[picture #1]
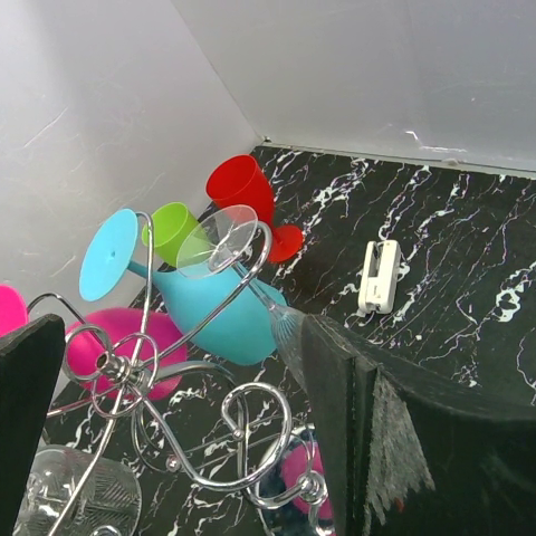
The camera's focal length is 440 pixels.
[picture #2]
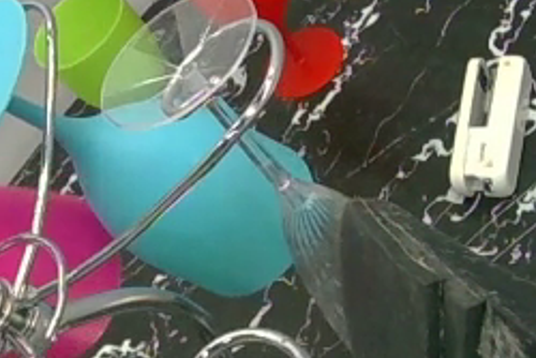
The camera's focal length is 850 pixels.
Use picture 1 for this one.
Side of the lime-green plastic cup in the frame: left.
